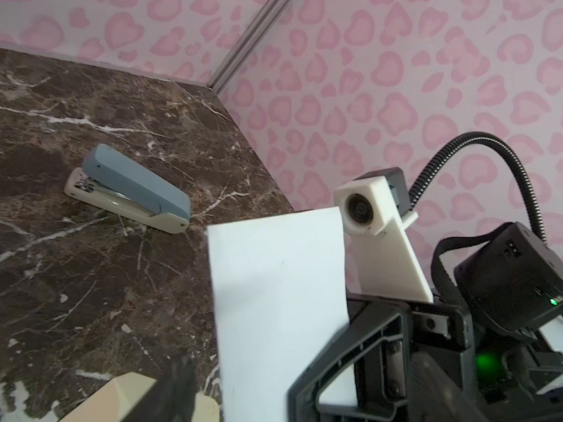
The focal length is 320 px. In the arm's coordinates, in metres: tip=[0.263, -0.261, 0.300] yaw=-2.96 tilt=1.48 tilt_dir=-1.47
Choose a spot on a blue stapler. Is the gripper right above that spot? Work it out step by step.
Blue stapler: pixel (113, 184)
Going straight down, the gripper lands: below the picture
Gap right in the picture ≈ -0.081 m
Gap up in the picture ≈ 0.280 m
Picture right, in the arm's axes = (cos(yaw), sin(yaw)) = (cos(-2.96), sin(-2.96)) = (-0.984, -0.181)
Picture up, in the arm's axes = (-sin(yaw), cos(yaw)) = (0.181, -0.984)
Move = gap right × picture right + gap up × picture up = -0.081 × (-0.984, -0.181) + 0.280 × (0.181, -0.984) = (0.130, -0.261) m
Goal = tip + move = (0.263, -0.261) + (0.130, -0.261) = (0.393, -0.522) m
Distance to move = √(0.130² + (-0.261)²) = 0.292 m
Lined up (within 0.02 m)? 0.292 ≥ 0.02, so no
